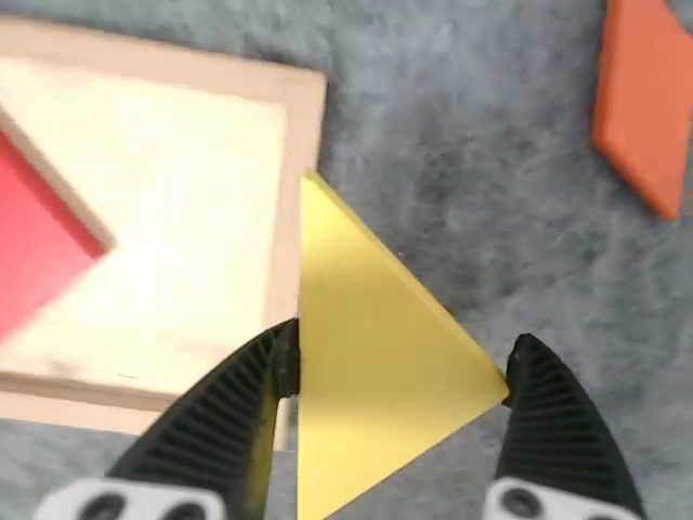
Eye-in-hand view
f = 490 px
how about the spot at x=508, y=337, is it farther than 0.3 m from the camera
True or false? false
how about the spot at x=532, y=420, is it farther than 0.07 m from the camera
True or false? true
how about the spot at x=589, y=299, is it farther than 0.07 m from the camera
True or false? true
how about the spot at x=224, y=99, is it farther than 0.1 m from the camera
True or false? true
